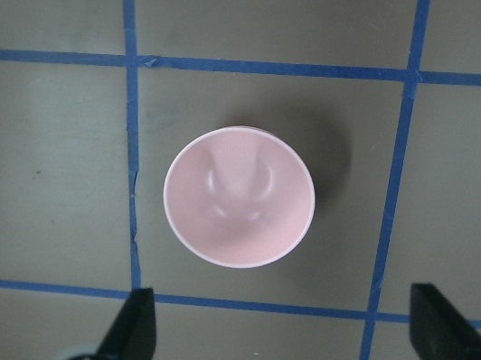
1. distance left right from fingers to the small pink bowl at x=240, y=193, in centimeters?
Estimate: 2 centimeters to the left.
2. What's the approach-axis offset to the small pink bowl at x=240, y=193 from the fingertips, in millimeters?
217 millimeters or so.
